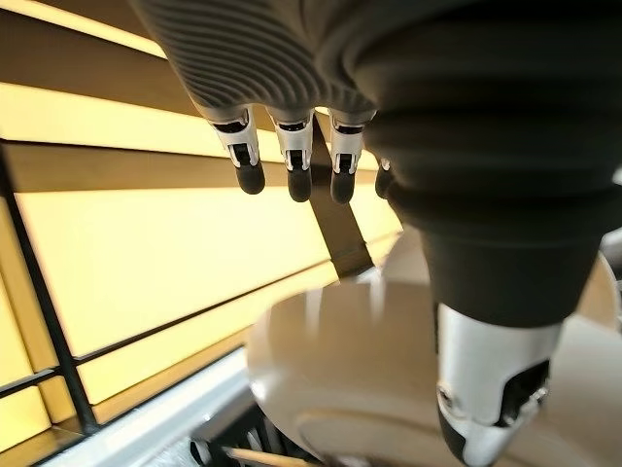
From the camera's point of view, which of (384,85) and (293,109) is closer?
(384,85)

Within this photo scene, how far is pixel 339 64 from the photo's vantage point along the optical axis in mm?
60

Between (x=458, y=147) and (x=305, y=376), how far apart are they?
0.138 m

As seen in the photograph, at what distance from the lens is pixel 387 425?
142mm

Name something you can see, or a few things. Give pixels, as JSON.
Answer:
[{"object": "plate", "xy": [359, 359]}]

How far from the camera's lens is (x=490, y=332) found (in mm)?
74

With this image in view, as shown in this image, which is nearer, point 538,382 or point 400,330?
point 538,382

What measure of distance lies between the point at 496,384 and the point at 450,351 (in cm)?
1.3

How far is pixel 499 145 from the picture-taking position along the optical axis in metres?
0.052

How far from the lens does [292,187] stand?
0.178 m

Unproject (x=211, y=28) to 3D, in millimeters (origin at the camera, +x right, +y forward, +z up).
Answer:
(-23, 66, 48)

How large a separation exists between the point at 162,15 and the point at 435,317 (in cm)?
9.8

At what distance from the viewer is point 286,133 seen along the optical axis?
0.490 feet

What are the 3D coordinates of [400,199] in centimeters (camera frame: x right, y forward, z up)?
(1.9, 7.0, 1.2)

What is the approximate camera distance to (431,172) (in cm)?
6.1

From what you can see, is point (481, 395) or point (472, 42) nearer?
point (472, 42)

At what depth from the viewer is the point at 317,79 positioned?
8.0 centimetres
